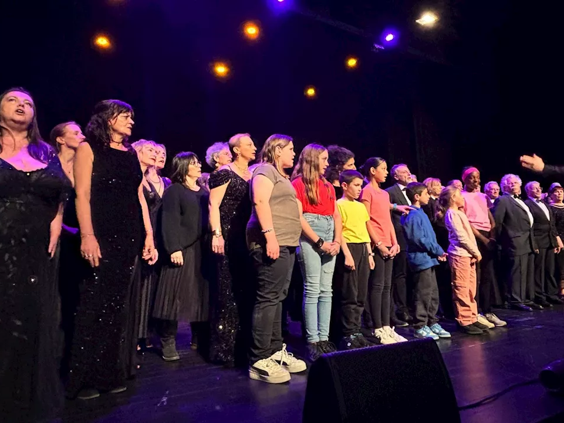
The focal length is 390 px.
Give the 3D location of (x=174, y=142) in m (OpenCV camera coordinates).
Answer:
(-1.63, -1.05, 6.01)

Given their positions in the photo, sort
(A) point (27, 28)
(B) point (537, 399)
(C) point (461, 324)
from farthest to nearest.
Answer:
(A) point (27, 28) > (C) point (461, 324) > (B) point (537, 399)

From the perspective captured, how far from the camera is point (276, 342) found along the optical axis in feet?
8.88

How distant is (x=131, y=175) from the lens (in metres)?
2.37

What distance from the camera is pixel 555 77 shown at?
7425 millimetres

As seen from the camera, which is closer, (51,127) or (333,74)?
(51,127)

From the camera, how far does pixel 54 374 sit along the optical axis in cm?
187

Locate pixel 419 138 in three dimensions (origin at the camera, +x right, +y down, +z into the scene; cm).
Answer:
(289, -154, 818)

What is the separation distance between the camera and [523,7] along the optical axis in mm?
6918

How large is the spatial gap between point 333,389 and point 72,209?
1.92 meters

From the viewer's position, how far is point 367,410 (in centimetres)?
122

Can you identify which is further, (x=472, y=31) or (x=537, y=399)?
(x=472, y=31)

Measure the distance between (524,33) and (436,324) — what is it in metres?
6.58

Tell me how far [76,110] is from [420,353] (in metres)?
5.08

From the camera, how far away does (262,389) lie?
7.60ft

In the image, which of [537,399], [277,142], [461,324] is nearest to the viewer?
[537,399]

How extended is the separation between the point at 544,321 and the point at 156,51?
19.8 feet

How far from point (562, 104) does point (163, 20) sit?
7502 mm

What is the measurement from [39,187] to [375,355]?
1.60 metres

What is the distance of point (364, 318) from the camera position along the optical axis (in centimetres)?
384

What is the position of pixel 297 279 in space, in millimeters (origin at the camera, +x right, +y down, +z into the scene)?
(154, 676, 3899)

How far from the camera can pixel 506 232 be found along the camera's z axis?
204 inches

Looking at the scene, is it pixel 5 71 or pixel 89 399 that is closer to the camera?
pixel 89 399
